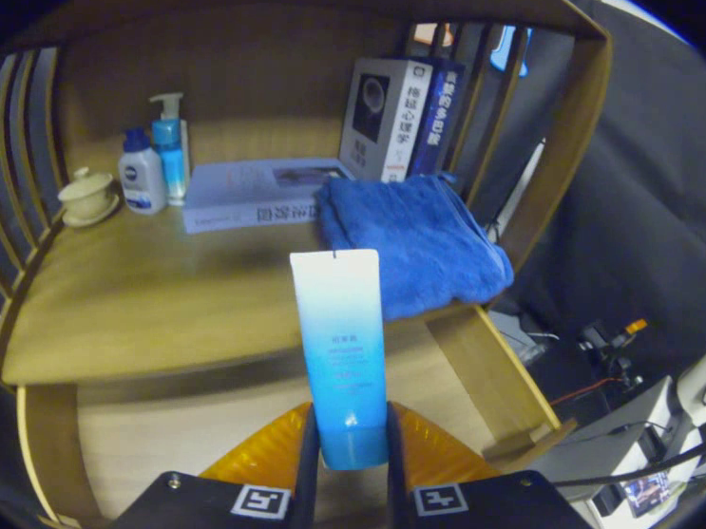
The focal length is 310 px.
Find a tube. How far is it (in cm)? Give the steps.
Position in the image: (336, 283)
Opposite edges: (305, 362), (384, 357)
Size in pixels = √((384 − 305)² + (362 − 357)²) = 79 px
Actual size ≈ 3.3 cm
Distance = focal length × actual size / size in pixels = 310 × 3.3 / 79 = 12.9 cm
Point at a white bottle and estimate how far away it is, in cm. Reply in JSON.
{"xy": [143, 179], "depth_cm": 28.7}
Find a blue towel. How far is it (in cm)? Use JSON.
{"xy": [405, 219], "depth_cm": 29.5}
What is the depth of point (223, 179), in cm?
36.4
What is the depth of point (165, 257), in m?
0.283
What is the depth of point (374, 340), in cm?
12.7
